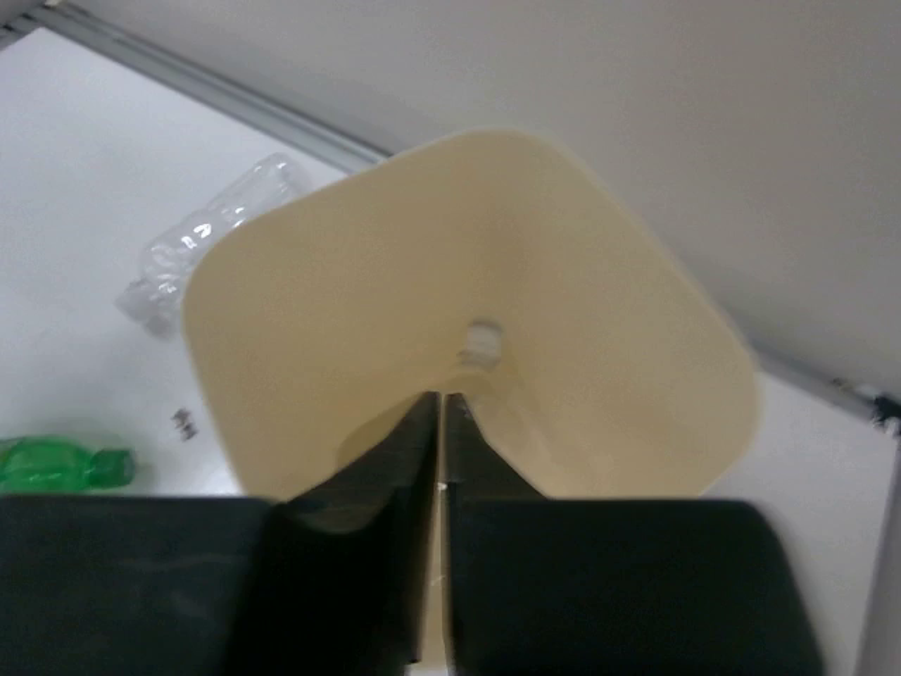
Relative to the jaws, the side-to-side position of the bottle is 18 mm to the right.
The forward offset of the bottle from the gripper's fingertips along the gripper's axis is 185 mm.
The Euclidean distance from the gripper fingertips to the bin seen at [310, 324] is 181 mm.
